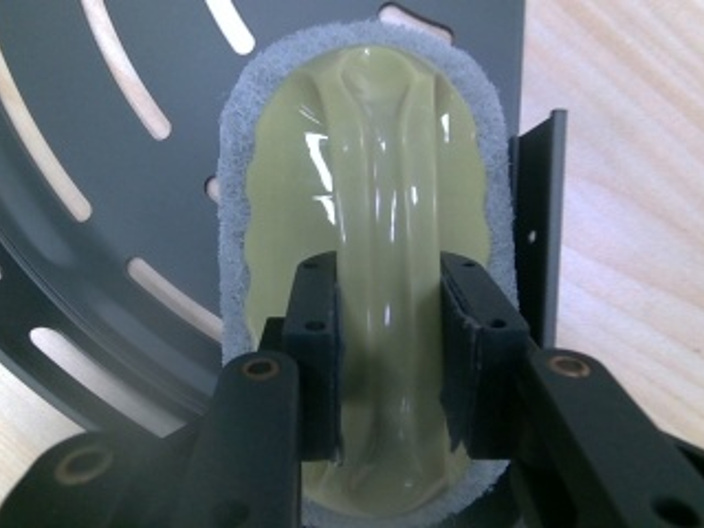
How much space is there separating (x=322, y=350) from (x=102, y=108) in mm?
137

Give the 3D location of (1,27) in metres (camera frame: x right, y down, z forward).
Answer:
(-0.121, -0.082, 0.161)

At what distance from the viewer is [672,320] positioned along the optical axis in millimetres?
163

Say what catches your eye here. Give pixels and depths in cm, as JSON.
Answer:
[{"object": "scrubber", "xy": [372, 185], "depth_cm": 9.1}]

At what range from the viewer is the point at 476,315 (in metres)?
0.079

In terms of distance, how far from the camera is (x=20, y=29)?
0.527 feet

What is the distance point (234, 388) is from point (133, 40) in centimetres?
14.4

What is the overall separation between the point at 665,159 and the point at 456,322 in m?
0.122

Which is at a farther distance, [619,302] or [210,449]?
[619,302]

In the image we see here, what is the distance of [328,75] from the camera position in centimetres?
9.4

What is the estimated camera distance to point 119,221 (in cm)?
16.5

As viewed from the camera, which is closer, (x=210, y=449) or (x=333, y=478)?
(x=210, y=449)

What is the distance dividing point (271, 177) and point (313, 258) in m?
0.023

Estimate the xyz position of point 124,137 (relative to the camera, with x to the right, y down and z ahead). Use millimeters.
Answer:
(-79, -44, 163)

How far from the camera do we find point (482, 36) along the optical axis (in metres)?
0.156

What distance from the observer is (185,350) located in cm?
16.8

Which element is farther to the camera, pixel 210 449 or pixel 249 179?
pixel 249 179

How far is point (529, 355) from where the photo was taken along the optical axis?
2.94 inches
